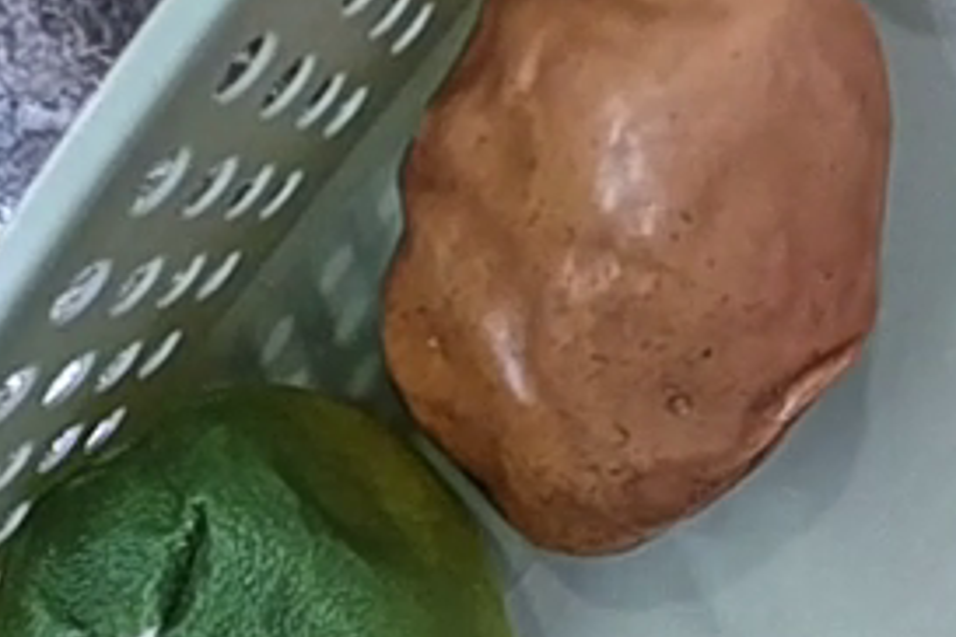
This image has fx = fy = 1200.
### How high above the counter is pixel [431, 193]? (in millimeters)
45

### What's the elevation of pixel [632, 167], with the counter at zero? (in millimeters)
60

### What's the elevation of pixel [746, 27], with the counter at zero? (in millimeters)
59

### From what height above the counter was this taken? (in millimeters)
188

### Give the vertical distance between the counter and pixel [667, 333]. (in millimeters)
58

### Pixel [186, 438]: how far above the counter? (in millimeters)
49

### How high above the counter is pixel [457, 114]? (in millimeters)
47

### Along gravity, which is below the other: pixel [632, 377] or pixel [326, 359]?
pixel [326, 359]

